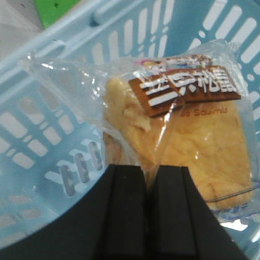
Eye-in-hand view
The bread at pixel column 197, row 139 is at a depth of 0.147 m.
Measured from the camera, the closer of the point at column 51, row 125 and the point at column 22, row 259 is the point at column 22, row 259.
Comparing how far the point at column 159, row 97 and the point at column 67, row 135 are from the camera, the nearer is the point at column 159, row 97.
